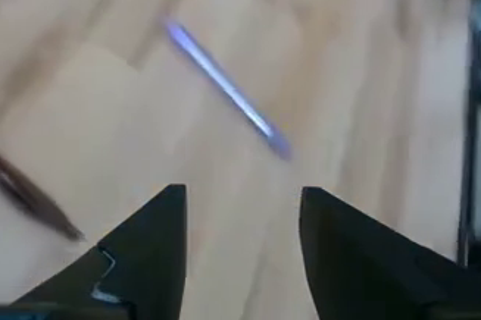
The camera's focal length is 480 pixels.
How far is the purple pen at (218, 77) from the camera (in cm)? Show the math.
Physical span ≈ 13.8 cm
Edges: (166, 20), (289, 154)
Apparent span = sqrt((289 - 166)^2 + (154 - 20)^2) = 182 px
Depth = focal length * physical span / apparent span = 480 * 13.8 / 182 = 36.4 cm
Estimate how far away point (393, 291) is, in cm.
6.4
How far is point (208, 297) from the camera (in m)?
0.293
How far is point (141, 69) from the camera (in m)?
0.329
